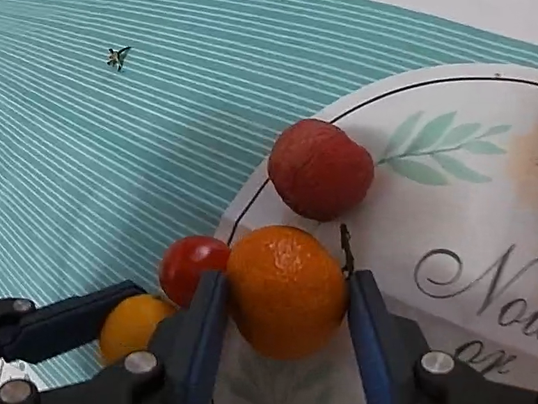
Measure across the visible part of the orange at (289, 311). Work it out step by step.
Real span ≈ 4.0 cm
Opposite edges: (278, 225), (296, 358)
Apparent span = √((296 - 278)² + (358 - 225)²) = 134 px
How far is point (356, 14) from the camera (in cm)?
17.5
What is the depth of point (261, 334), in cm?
11.5
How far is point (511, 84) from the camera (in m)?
0.144
